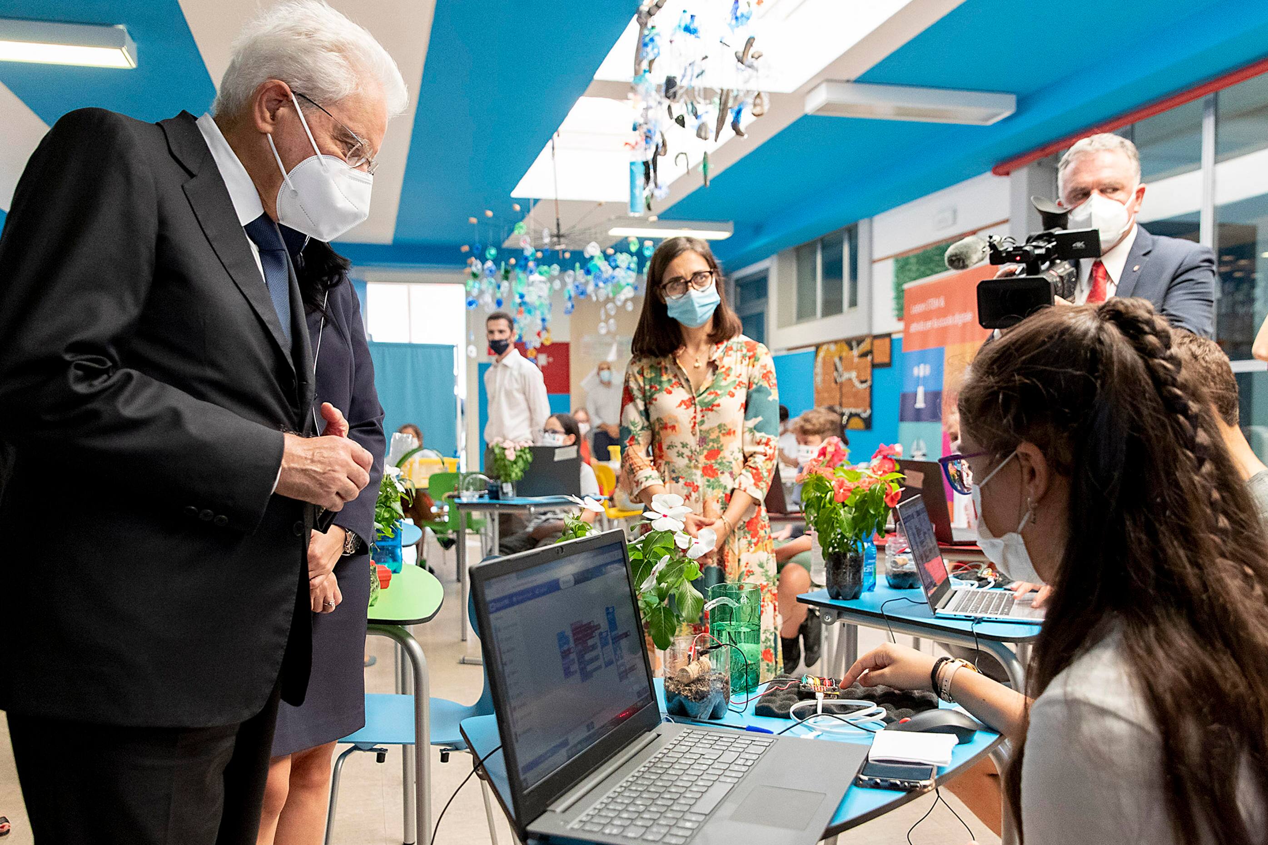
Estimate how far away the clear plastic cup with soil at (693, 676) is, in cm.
145.3
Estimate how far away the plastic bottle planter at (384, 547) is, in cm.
249.0
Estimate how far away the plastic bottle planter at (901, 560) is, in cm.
280.5
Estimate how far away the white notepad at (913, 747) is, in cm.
125.6
